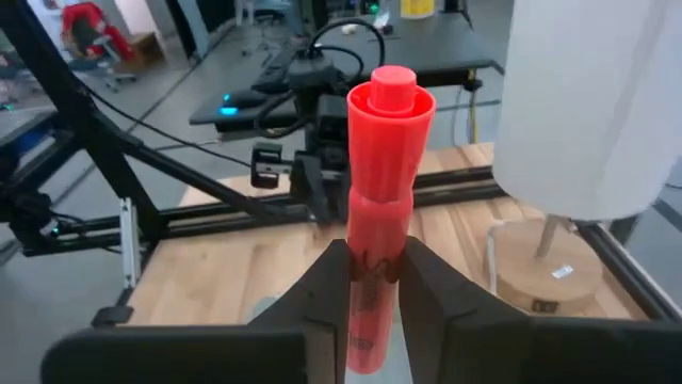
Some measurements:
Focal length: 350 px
| point [654, 166]/point [76, 114] closer to camera | Point [654, 166] |
| range point [76, 114] to point [654, 166] | 695mm |
| distance camera to point [559, 74] | 276mm |
| nearest pick (point [124, 93], point [338, 288]) | Point [338, 288] |
| depth of point [120, 81] | 4531mm |
| measured depth of point [396, 79] | 72mm |
| distance point [124, 93] to point [396, 79] | 4900mm |
